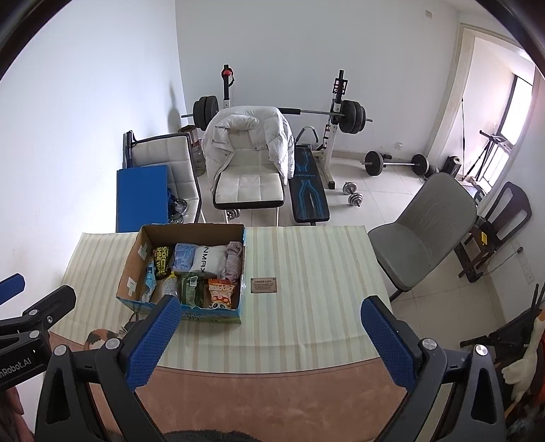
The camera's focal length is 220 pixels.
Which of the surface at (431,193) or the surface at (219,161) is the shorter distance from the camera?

the surface at (431,193)

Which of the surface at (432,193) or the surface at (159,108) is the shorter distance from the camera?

the surface at (432,193)

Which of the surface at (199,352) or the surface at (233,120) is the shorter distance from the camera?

the surface at (199,352)

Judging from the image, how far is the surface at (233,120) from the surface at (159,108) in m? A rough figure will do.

~0.7 m

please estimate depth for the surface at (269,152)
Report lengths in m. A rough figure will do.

~1.4 m

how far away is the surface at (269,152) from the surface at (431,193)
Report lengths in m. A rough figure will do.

~1.1 m

